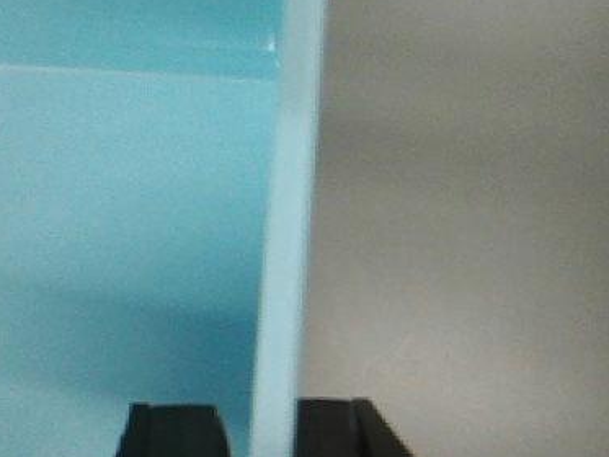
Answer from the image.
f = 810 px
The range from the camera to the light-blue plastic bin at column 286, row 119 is 93 mm.
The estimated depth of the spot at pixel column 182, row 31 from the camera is 190 mm.
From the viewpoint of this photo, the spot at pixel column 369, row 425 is 104 mm away.
